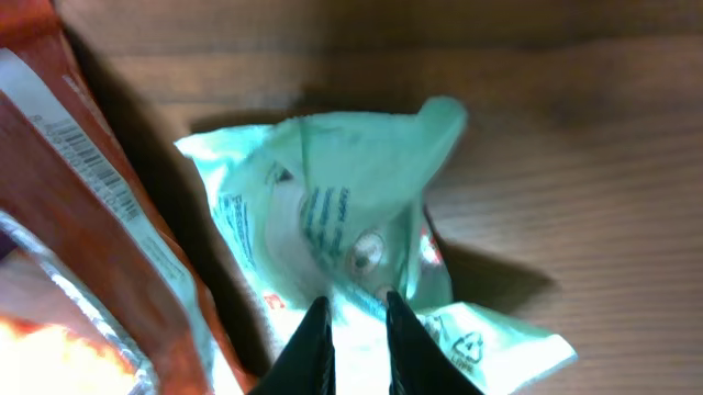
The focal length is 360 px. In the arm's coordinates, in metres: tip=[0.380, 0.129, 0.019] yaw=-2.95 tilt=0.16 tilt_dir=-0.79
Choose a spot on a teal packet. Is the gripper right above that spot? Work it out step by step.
Teal packet: at (315, 179)
Spot straight below the gripper: (350, 308)
Error right in the picture ≈ -0.010 m
Error up in the picture ≈ 0.037 m
Picture right, in the arm's axes = (cos(yaw), sin(yaw)) = (cos(-2.95), sin(-2.95)) = (-0.982, -0.190)
Picture up, in the arm's axes = (-sin(yaw), cos(yaw)) = (0.190, -0.982)
Move = error right × picture right + error up × picture up = -0.010 × (-0.982, -0.190) + 0.037 × (0.190, -0.982) = (0.017, -0.034) m
New position = tip + move = (0.380, 0.129) + (0.017, -0.034) = (0.397, 0.095) m
Distance to move = √(0.017² + (-0.034)²) = 0.038 m
Lined up (within 0.02 m)? 0.038 ≥ 0.02, so no
